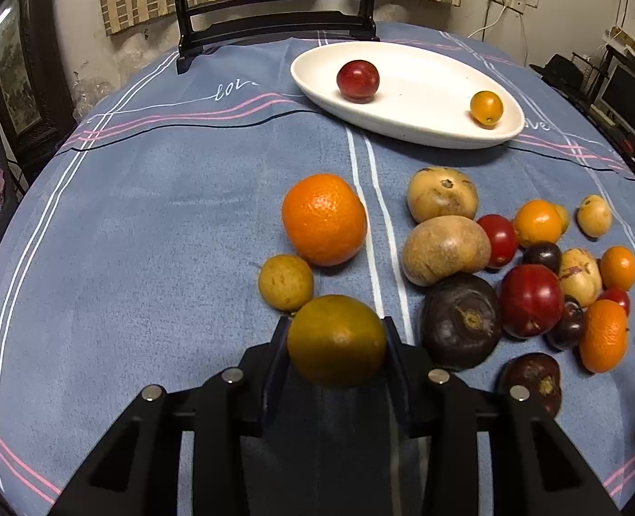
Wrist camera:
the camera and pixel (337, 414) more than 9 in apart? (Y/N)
N
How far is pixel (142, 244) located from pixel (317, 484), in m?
Straight line: 0.168 m.
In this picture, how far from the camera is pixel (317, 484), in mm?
Roughly 89 mm.
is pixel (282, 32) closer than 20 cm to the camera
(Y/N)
N
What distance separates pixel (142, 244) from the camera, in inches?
I'd estimate 6.2 in.
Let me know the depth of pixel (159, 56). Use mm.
Roughly 400 mm from the viewpoint.
